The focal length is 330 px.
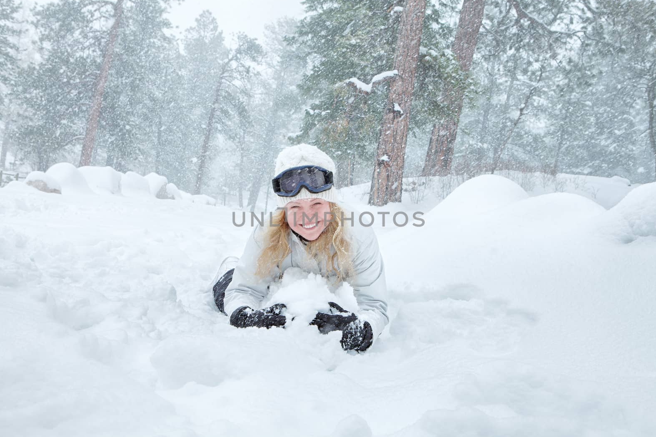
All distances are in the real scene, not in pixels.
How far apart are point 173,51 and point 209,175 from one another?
10.6 metres

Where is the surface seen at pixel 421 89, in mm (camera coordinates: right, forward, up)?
(2230, 7950, 3094)

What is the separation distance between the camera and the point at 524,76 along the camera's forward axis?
12.2 metres

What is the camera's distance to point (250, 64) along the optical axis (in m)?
20.4

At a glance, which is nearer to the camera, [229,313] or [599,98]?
[229,313]

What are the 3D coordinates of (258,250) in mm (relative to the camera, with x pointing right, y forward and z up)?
(-490, 2325, -226)

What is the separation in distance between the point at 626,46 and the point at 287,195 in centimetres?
1236

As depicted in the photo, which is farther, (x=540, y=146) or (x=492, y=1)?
(x=540, y=146)

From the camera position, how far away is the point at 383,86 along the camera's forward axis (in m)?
9.12

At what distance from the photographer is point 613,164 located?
24.1 m

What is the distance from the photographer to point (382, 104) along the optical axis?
916 centimetres

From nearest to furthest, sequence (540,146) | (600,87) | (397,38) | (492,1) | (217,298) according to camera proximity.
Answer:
1. (217,298)
2. (397,38)
3. (492,1)
4. (540,146)
5. (600,87)

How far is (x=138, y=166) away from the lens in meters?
25.2

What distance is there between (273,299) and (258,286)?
0.77 feet

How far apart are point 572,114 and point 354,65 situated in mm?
20780

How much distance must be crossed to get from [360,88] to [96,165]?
27.4 m

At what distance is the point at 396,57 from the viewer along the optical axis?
728 centimetres

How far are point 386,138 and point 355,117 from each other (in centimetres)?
188

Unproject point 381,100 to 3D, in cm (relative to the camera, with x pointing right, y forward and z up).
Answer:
(147, 914, 325)

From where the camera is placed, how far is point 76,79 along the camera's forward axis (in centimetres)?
1587

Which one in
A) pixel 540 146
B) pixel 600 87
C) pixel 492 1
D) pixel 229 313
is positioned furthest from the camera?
pixel 600 87

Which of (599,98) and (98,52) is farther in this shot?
(599,98)

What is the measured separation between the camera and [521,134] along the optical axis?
2206cm
